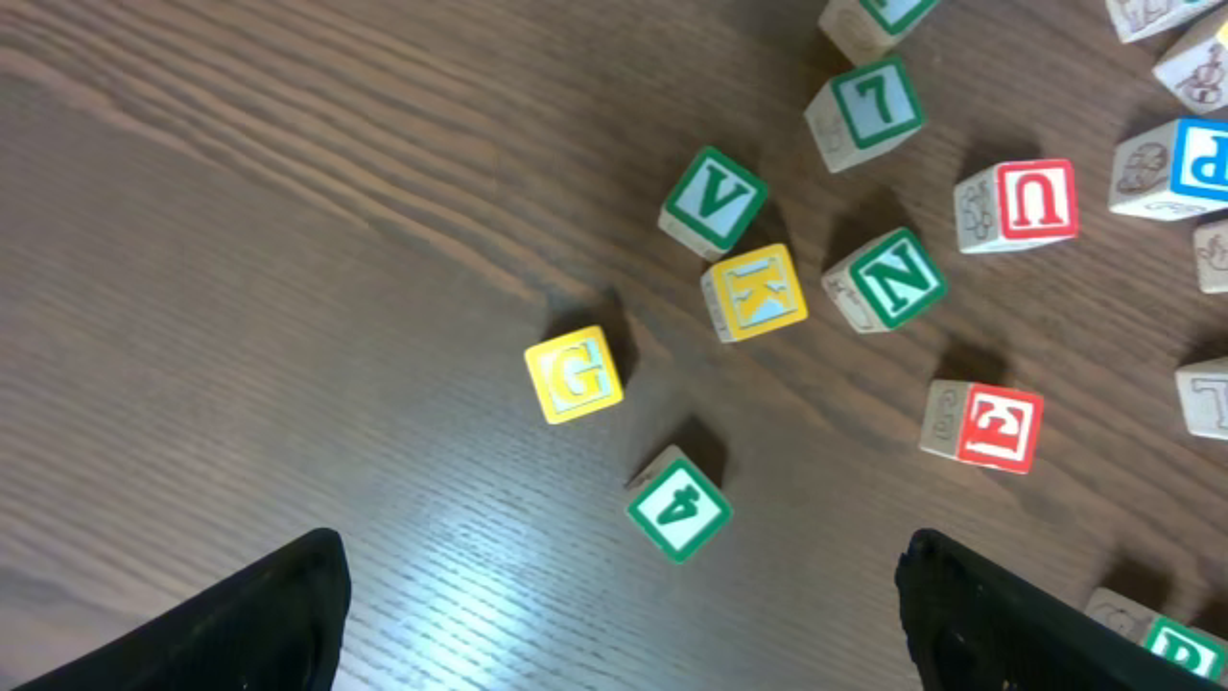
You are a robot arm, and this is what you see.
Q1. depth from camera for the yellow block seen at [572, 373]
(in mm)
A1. approx. 233 mm

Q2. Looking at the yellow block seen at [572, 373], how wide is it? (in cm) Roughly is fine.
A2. approx. 3 cm

